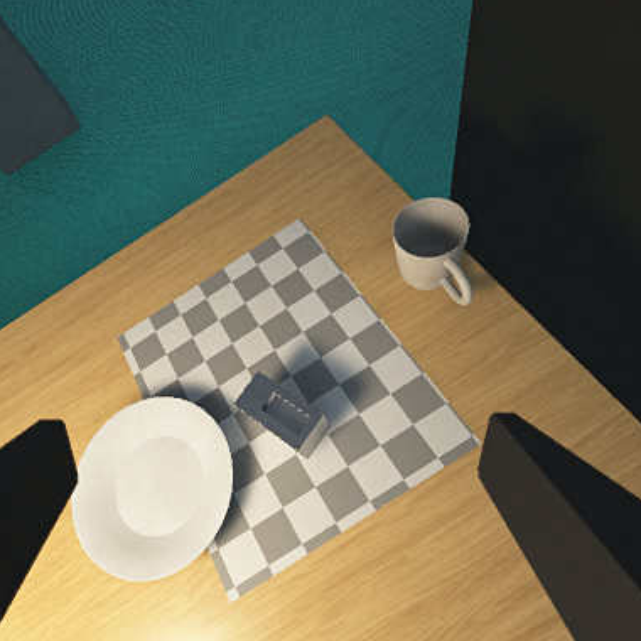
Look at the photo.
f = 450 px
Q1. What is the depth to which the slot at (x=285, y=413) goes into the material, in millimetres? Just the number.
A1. 9

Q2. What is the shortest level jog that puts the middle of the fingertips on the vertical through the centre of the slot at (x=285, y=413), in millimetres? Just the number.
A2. 119

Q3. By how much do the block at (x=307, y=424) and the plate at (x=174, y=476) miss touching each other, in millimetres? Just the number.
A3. 28

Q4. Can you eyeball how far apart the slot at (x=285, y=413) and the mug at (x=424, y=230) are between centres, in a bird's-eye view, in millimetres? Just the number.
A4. 227

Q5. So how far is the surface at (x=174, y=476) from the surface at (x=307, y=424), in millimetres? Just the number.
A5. 166

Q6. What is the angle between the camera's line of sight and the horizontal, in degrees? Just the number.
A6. 62

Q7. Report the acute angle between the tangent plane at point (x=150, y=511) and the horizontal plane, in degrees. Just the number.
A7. 0

